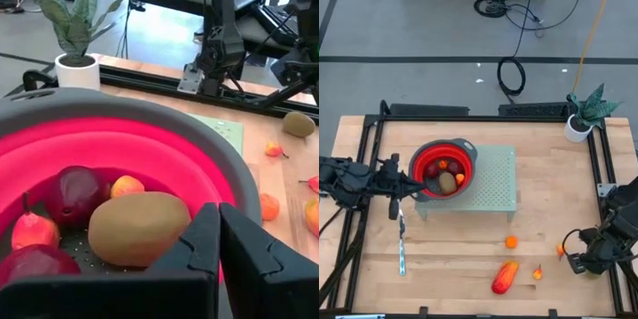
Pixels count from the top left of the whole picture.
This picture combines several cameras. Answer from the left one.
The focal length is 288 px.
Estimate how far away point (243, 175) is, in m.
0.182
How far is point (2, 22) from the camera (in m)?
3.349
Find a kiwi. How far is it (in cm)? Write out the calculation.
Pixel: (139, 228)
Edges: (139, 193), (139, 266)
Span in the image = 266 - 193 = 73 px
True span ≈ 4.7 cm
Depth = focal length · true span / span in the image = 288 · 4.7 / 73 = 18.5 cm
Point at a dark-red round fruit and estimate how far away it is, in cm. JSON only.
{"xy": [76, 191], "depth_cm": 20.6}
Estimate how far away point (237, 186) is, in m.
0.182
